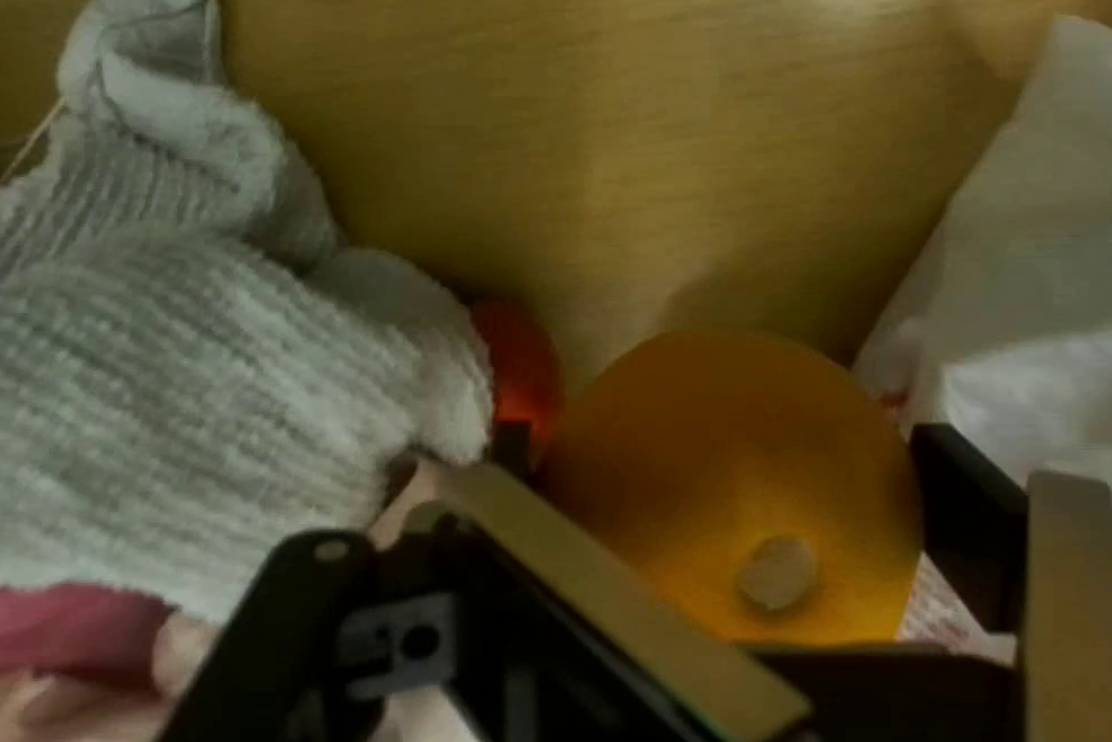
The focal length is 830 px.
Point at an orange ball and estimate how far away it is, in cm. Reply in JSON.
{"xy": [724, 420], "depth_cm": 13.8}
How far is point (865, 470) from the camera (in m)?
0.141
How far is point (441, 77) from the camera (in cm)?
23.5
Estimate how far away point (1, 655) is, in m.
0.248
